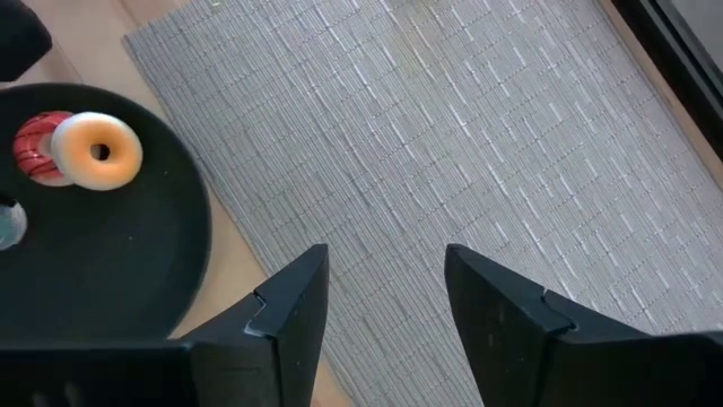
* **the red donut near [31, 146] forward distance from tips along the gripper's pointing direction:** 0.139 m
* **EE vertical move in image to aim at the small yellow donut near [88, 130]:** Up
* **left or right from the fingertips to the small yellow donut near [88, 130]:** Left
* **end effector to the small yellow donut near [88, 130] axial:** 0.140 m
* **the red donut near [31, 146] above/below tool axis (wrist cam):** Up: 0.007 m
